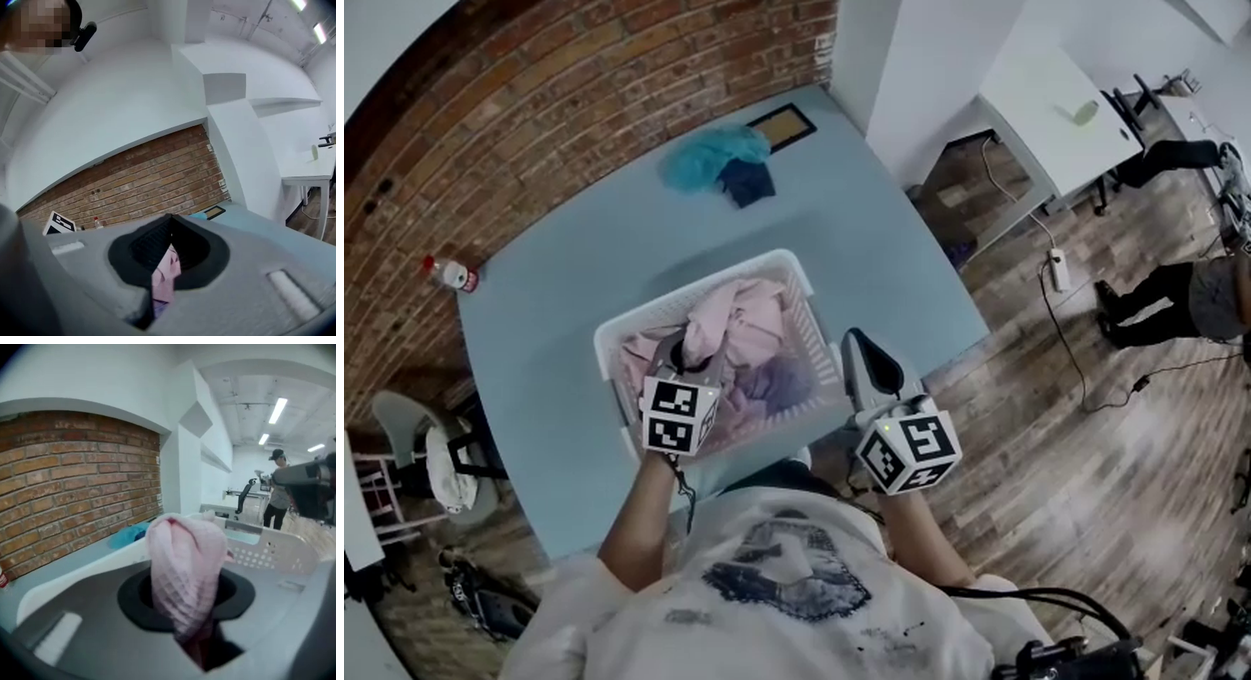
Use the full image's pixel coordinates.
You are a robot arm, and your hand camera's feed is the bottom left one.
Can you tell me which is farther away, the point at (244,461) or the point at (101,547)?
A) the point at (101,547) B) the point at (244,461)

B

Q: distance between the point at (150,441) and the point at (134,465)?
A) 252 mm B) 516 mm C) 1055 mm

A

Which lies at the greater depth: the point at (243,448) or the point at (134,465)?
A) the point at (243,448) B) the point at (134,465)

A

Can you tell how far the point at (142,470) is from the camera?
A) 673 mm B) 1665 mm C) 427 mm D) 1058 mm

A

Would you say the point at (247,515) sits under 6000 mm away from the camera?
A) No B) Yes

B

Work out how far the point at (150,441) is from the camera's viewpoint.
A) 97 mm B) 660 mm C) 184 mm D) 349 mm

B

